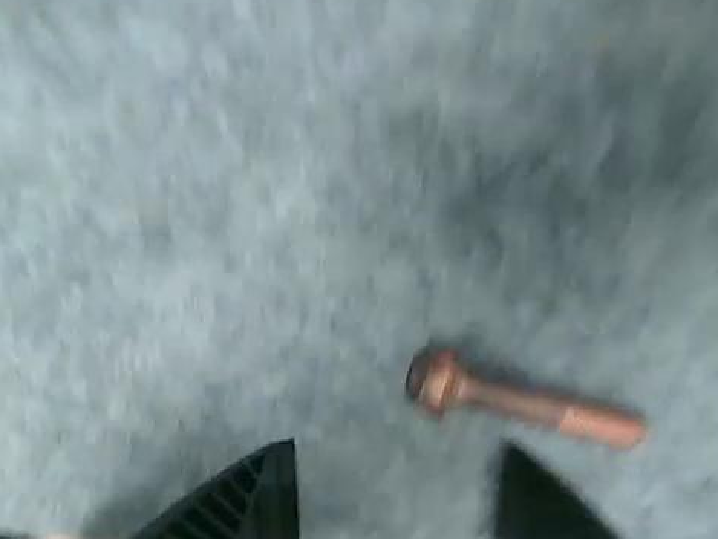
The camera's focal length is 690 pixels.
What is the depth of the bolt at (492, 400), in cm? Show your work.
Actual span ≈ 7.2 cm
Edge pixels: (407, 371), (628, 448)
Span in the image = √((628 - 407)² + (448 - 371)²) = 234 px
Depth = focal length · actual span / span in the image = 690 · 7.2 / 234 = 21.2 cm
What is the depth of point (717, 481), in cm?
22.0
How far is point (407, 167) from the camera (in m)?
0.18
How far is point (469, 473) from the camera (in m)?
0.22
